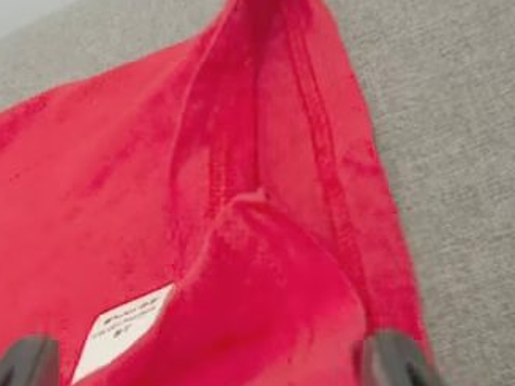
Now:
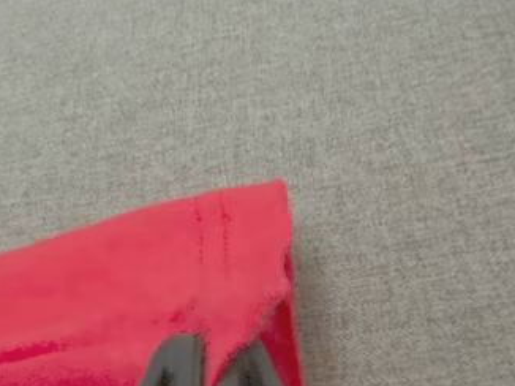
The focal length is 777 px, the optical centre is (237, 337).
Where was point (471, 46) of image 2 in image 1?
out of view
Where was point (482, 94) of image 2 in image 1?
out of view
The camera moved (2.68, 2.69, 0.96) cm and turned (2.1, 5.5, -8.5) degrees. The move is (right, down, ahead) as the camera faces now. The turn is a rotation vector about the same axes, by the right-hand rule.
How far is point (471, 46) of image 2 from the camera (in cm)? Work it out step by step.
Same point in image 1: out of view, so can't triangulate
Depth by eye: about 20.5 cm
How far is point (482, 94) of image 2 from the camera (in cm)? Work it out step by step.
Same point in image 1: out of view, so can't triangulate
Depth by eye: about 19.2 cm
